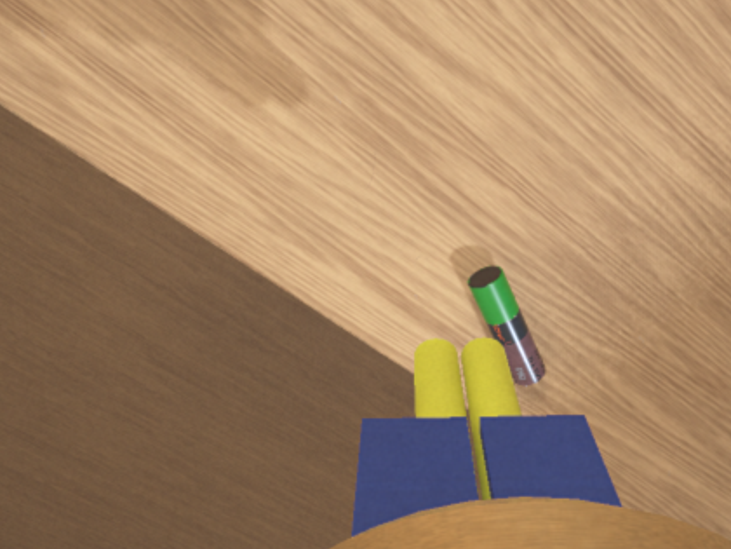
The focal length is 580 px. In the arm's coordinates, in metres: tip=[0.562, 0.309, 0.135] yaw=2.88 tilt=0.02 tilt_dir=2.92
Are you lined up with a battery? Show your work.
Battery: at (507, 325)
Where the gripper would land: (437, 233)
Error right in the image ~ 0.025 m
Error up in the image ~ -0.032 m
Image right, in the arm's axes = (cos(yaw), sin(yaw)) = (cos(2.88), sin(2.88)) = (-0.966, 0.259)
Image up, in the arm's axes = (-sin(yaw), cos(yaw)) = (-0.259, -0.966)
Move = error right * image right + error up * image up = 0.025 * (-0.966, 0.259) + (-0.032) * (-0.259, -0.966) = (-0.016, 0.037) m
Target = tip + move = (0.562, 0.309) + (-0.016, 0.037) = (0.546, 0.346) m
Length of the move = sqrt((-0.016)**2 + 0.037**2) = 0.040 m
Lined up (within 0.02 m)? 0.040 >= 0.02, so no
